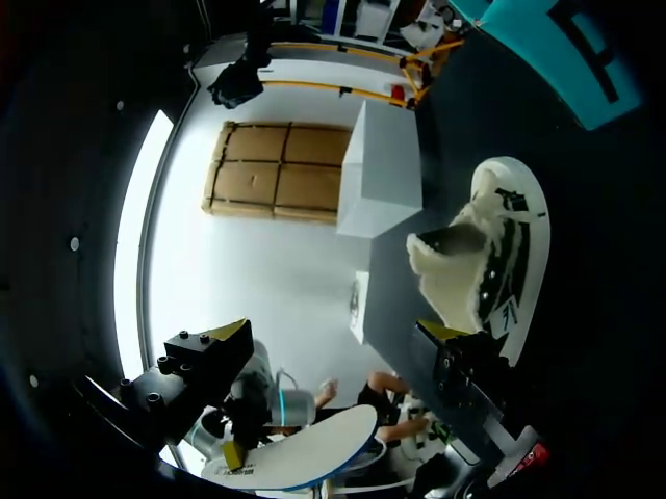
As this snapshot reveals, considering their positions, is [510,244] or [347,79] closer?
[510,244]

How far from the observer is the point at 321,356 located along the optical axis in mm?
1545

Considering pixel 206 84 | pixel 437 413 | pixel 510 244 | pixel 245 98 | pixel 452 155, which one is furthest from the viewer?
pixel 206 84

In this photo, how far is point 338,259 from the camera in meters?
1.62

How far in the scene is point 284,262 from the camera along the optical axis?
1.57 m

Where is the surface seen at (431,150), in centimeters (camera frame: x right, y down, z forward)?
(20.8, -20.7, 40.8)

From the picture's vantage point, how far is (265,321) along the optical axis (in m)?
1.51

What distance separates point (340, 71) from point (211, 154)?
1.42 metres

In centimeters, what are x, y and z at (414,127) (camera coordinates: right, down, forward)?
(20.4, -30.4, 47.5)

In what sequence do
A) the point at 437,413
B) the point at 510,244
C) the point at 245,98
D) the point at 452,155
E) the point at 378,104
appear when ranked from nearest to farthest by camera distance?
1. the point at 510,244
2. the point at 437,413
3. the point at 452,155
4. the point at 378,104
5. the point at 245,98

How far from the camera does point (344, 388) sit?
154.4cm

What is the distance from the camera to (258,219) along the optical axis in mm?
1570

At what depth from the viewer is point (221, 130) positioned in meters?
1.48

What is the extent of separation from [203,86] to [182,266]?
195.6 cm

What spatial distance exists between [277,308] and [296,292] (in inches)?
7.22

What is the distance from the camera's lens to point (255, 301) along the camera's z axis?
1513 mm

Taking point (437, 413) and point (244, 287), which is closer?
point (437, 413)

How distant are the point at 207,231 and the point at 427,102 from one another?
64.87 inches

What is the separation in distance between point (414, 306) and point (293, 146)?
1504 millimetres

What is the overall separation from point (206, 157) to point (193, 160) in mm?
144

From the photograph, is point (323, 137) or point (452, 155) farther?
point (323, 137)

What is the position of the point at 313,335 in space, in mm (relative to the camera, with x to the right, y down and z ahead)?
(-154, 661, 1551)

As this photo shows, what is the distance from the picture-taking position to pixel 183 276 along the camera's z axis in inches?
57.11
